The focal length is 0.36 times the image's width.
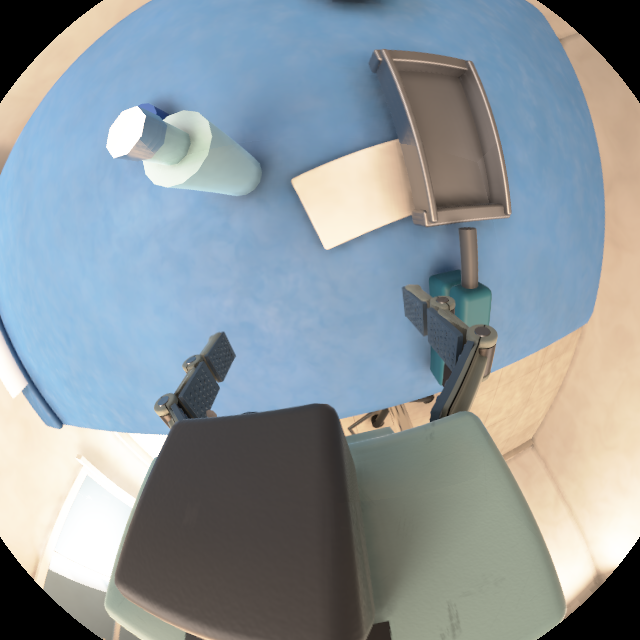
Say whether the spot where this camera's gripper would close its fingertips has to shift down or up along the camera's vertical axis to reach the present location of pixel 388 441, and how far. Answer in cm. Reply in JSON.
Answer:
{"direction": "down", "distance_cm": 2.4}

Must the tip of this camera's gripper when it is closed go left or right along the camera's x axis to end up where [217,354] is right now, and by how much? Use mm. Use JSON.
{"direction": "left", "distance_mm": 68}

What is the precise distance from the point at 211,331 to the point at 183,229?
0.521 feet

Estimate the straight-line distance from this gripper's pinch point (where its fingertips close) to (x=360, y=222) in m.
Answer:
0.161

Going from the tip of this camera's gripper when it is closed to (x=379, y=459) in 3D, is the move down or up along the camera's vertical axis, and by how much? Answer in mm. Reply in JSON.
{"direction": "down", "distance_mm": 26}

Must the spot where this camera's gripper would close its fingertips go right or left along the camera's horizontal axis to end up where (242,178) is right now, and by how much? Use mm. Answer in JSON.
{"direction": "left", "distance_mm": 70}

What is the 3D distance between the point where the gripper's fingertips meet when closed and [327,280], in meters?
0.145

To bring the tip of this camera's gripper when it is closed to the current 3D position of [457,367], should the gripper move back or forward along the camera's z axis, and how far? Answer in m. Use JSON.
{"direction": "back", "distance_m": 0.093}

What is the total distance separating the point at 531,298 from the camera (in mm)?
325

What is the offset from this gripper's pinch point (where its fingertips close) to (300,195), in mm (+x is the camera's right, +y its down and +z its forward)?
(-18, -149, 75)

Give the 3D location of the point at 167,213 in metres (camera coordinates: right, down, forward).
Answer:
(-0.211, -0.147, 0.251)

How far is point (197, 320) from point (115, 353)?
0.818 feet

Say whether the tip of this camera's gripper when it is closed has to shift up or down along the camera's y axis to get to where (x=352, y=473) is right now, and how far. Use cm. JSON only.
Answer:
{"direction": "down", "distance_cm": 2.1}

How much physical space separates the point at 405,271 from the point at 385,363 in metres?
0.155

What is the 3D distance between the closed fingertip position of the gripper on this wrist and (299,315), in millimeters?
157

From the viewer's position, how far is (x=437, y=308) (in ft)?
0.403

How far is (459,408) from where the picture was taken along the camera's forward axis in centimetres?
6.9

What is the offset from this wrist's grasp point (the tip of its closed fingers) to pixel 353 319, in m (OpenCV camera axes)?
(0.053, -0.003, 0.160)

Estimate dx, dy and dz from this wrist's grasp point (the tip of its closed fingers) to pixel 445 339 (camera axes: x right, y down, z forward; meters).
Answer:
(0.069, 0.007, -0.065)

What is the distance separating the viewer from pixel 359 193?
24.7cm
